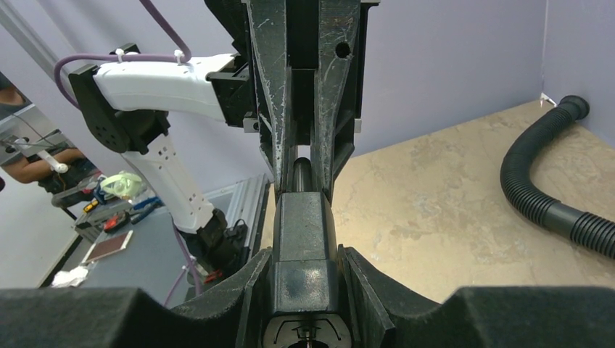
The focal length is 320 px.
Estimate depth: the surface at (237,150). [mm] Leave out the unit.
876
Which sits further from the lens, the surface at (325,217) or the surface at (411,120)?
surface at (411,120)
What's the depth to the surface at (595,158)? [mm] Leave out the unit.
555
